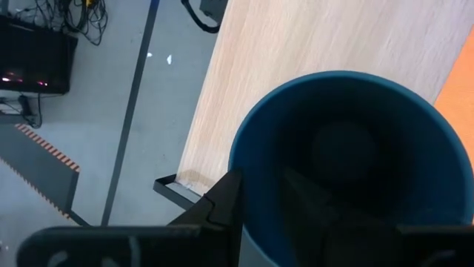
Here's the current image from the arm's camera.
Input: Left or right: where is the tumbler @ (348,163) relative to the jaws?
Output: My answer: right.
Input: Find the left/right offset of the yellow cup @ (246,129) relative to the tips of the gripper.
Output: I can't see the yellow cup here.
